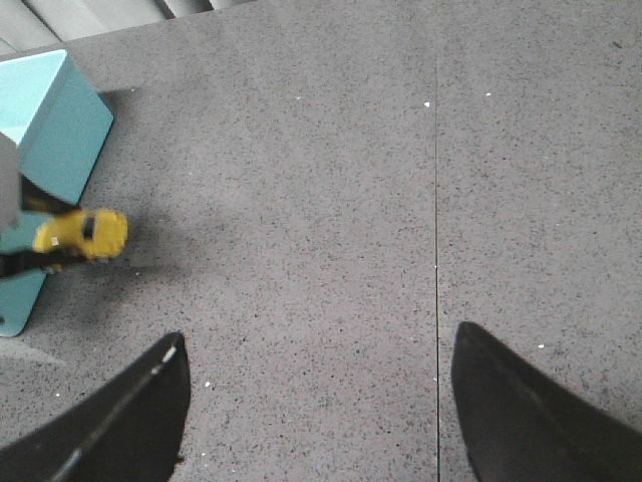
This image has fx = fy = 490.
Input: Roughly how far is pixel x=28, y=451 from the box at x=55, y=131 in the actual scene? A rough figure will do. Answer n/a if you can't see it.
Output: 56 cm
